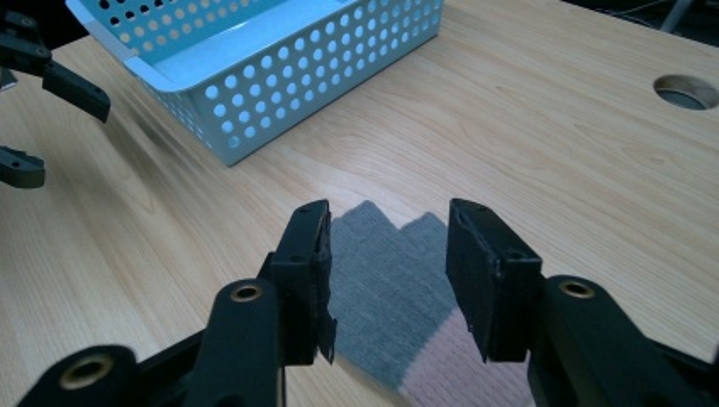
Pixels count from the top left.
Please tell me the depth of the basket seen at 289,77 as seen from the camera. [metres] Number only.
0.284
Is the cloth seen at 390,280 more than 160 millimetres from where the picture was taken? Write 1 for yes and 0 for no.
1
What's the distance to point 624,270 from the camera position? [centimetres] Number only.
22.5
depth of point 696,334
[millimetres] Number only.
200
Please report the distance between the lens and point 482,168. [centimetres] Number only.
28.1
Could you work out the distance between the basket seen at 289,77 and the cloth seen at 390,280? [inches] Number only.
6.8
